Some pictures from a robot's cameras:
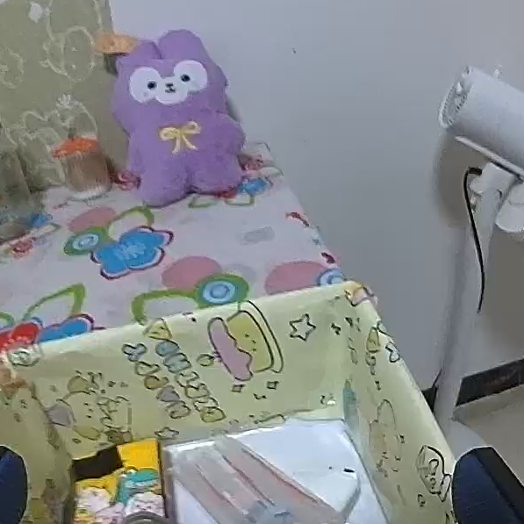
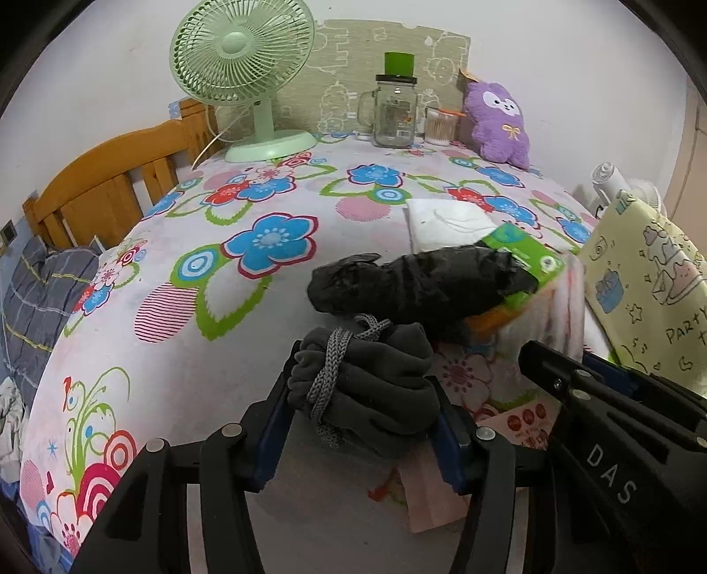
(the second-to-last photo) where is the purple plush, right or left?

left

